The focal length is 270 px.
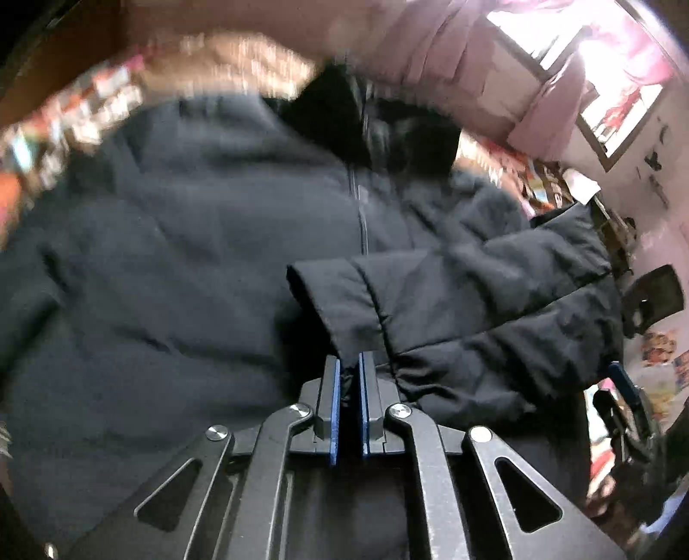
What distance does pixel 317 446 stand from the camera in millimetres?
67

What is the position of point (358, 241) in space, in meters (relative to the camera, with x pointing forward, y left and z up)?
(0.205, -0.010, 0.039)

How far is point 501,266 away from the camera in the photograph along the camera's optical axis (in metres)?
0.17

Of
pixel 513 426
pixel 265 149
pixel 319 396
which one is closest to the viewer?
pixel 319 396

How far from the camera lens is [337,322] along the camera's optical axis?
12.8 centimetres

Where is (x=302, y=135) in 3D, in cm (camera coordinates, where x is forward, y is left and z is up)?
(22.4, 4.3, 15.2)

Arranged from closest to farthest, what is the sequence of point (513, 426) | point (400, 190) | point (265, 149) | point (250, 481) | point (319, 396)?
point (250, 481)
point (319, 396)
point (513, 426)
point (265, 149)
point (400, 190)

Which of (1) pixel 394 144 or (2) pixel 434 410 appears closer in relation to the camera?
(2) pixel 434 410

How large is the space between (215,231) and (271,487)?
13.8cm

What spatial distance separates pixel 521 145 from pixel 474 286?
1.18m

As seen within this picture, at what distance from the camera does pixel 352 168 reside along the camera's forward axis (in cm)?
25.2

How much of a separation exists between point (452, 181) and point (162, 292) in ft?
1.12

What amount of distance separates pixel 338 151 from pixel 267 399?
236 mm

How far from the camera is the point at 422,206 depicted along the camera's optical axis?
0.897 ft

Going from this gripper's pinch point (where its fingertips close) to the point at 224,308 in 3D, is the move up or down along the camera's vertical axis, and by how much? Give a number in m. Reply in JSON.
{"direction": "up", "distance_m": 0.025}

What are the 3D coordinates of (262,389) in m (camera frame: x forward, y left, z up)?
(0.120, 0.042, -0.049)

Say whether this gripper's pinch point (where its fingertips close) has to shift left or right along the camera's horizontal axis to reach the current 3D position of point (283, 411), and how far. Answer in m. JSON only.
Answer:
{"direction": "left", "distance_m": 0.020}

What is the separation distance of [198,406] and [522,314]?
207 millimetres

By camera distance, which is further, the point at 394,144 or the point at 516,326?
the point at 394,144

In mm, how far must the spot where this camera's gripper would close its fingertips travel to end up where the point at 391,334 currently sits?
29

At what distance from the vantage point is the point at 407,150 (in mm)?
282

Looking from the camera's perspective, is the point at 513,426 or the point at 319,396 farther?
the point at 513,426

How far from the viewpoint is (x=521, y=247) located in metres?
0.18

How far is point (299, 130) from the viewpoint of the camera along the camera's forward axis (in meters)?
0.22

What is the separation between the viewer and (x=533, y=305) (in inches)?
6.30

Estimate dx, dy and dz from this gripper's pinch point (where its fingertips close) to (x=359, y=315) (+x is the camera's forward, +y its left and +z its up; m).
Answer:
(0.005, -0.007, 0.022)

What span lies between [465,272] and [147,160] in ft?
0.80
